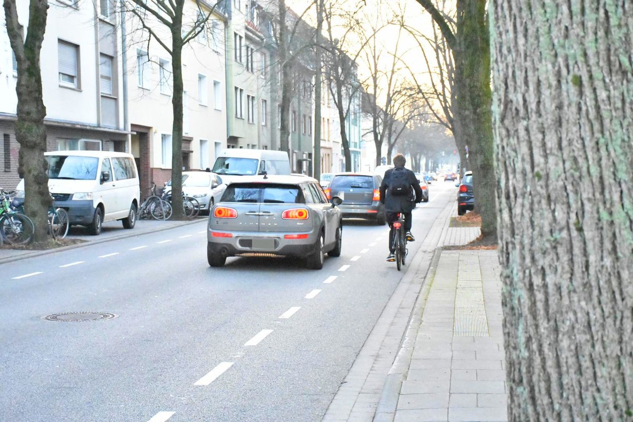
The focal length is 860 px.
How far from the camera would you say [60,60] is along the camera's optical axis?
28.4m

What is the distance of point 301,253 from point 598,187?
11.0 metres

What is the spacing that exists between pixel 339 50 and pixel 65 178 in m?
15.7

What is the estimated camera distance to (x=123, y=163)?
23.1 metres

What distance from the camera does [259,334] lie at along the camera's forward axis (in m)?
8.32

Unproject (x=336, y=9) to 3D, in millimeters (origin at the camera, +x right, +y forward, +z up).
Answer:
(771, 32719, 7638)

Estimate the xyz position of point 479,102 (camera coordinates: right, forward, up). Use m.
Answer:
(3.09, 16.34, 2.06)

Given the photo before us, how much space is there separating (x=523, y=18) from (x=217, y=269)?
11.5 metres

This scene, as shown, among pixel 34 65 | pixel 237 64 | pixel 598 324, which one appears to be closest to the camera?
pixel 598 324

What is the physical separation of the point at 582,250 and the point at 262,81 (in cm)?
5510

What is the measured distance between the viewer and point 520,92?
2.53 metres

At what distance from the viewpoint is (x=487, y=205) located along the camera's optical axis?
55.5ft

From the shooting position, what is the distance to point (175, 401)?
19.1ft

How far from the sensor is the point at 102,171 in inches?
836

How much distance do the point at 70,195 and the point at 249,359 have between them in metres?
14.2

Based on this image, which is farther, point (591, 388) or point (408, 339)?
point (408, 339)

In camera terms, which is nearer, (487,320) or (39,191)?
(487,320)

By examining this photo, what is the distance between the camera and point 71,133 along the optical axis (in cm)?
2905

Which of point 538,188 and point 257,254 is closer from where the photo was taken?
point 538,188

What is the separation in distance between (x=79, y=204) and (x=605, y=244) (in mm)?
19025

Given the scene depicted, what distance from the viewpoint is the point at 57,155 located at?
21281mm

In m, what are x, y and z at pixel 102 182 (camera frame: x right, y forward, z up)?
(-5.26, 21.14, 0.69)

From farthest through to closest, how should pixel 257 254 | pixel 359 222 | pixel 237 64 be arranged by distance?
pixel 237 64
pixel 359 222
pixel 257 254
